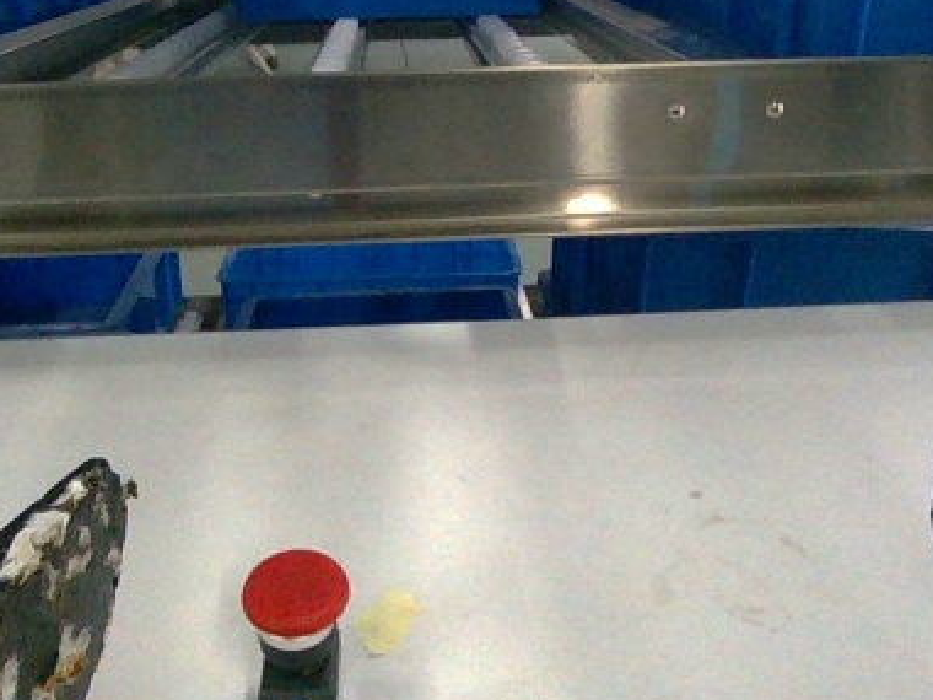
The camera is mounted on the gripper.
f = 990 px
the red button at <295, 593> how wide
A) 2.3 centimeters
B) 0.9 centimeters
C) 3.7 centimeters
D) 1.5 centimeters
C)
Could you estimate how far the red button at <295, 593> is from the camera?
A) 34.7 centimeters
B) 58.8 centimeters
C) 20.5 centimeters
A)
